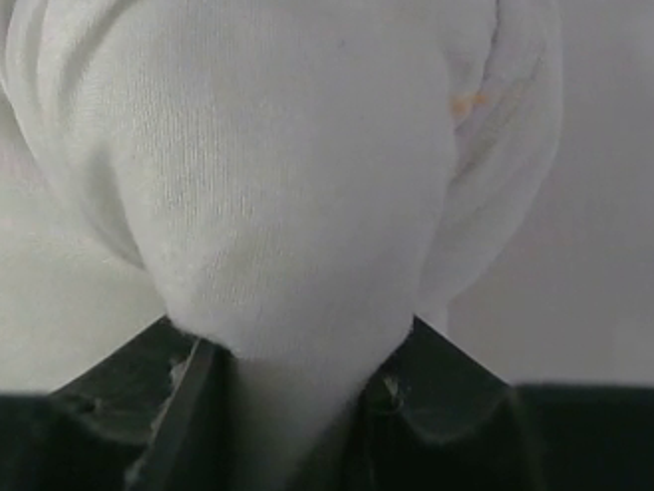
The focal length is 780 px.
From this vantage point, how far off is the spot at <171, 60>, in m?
Roughly 0.103 metres.
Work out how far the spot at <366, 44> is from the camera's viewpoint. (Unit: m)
Roughly 0.102 metres.
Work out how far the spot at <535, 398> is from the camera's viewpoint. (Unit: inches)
Roughly 1.4 inches.
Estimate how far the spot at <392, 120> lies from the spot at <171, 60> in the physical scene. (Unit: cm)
Roughly 3.1 centimetres.
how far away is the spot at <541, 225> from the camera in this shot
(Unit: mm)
Roughly 281 millimetres.
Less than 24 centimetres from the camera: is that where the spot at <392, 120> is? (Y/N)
Y.
